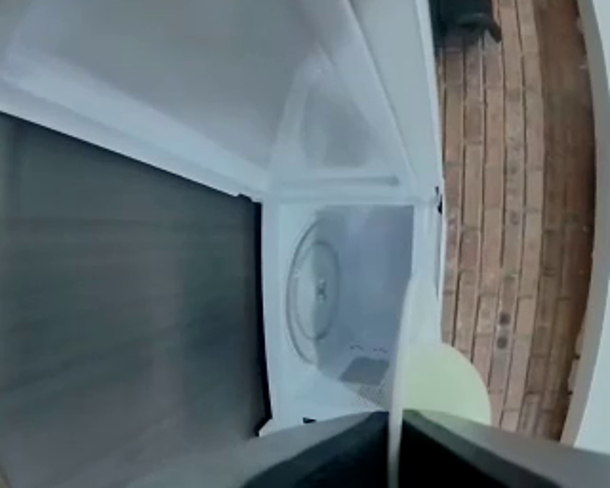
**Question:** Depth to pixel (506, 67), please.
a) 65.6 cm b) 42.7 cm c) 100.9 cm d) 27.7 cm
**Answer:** a)

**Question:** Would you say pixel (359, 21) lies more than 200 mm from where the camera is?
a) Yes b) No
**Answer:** b)

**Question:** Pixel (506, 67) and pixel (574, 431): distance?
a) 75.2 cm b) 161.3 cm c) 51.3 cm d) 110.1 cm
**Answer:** d)

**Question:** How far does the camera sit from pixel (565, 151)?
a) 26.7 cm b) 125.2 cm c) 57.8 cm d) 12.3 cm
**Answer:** c)

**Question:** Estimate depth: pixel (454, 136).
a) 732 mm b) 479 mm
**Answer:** a)

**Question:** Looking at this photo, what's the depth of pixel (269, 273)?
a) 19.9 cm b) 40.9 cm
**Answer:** b)

